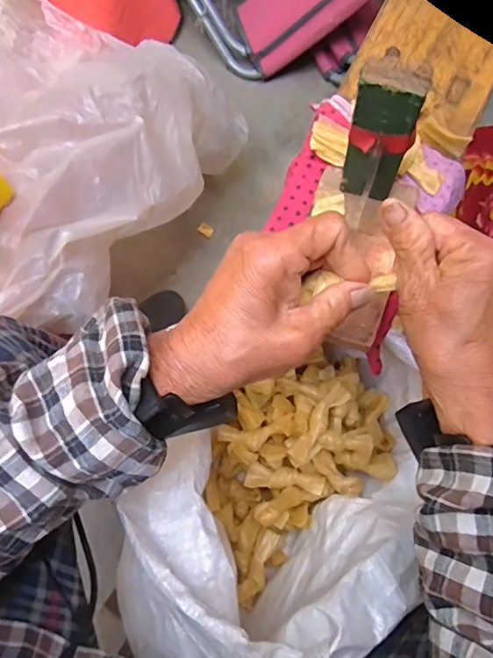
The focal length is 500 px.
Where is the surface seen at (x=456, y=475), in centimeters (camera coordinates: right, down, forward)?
(10.5, 7.4, 25.0)

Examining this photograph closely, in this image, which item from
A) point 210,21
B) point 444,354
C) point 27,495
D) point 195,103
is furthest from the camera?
point 210,21

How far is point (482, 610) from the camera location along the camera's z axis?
0.227m

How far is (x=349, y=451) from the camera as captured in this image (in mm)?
450

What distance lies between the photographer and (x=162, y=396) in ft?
0.838

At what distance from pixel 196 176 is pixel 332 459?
0.379m

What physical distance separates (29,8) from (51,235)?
1.779ft

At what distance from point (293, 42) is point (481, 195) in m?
0.399

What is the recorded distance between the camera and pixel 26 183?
0.506 m

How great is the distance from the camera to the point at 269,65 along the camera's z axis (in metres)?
0.856

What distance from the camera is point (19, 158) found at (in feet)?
1.718

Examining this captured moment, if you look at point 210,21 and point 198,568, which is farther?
point 210,21

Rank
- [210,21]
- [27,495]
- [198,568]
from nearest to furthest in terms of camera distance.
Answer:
[27,495]
[198,568]
[210,21]

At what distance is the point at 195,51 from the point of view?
87.6 centimetres

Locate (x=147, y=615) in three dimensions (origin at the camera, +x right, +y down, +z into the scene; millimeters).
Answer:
(-78, 227, 395)

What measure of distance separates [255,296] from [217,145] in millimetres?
541

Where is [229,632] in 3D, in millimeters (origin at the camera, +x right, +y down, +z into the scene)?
(-10, 177, 291)

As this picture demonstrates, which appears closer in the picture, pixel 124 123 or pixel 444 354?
pixel 444 354

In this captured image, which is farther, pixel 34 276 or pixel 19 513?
pixel 34 276

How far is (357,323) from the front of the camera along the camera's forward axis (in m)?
0.365

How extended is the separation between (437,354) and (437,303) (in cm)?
2.7

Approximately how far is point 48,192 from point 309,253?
34.0cm

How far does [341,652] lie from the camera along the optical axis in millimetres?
295
